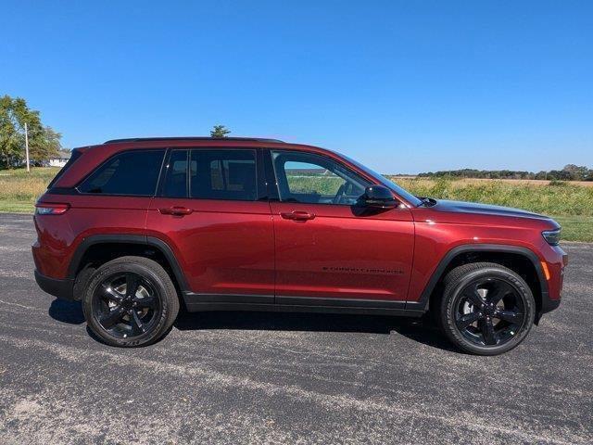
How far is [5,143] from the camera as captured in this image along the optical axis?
72.8 metres

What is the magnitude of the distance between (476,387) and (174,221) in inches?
109

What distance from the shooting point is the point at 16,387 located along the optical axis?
2982 mm

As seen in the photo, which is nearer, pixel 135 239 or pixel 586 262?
pixel 135 239

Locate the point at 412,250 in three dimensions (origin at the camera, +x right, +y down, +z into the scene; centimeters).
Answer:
(99, 24, 352)

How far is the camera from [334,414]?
2695mm

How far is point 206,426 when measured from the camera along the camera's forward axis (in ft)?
8.39

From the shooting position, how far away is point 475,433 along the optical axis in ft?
8.32

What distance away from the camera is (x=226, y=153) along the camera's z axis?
149 inches

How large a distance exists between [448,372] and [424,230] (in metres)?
1.16

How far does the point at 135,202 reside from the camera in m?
3.67

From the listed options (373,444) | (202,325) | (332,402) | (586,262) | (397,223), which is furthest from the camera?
(586,262)

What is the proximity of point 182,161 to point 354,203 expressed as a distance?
161cm

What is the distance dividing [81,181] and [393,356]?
3207 mm

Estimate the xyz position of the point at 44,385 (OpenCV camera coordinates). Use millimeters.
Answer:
(-1835, 1186, 3014)

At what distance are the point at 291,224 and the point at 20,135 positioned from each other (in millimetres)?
89096

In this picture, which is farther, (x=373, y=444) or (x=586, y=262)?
(x=586, y=262)

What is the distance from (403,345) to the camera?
380cm

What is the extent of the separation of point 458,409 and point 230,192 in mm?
2452

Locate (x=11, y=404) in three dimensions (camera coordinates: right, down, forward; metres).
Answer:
(-1.90, 1.22, 2.76)

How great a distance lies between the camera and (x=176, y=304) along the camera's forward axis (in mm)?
3723

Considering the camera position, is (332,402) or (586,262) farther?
(586,262)

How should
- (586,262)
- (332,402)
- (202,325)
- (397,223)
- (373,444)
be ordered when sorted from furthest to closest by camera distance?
1. (586,262)
2. (202,325)
3. (397,223)
4. (332,402)
5. (373,444)
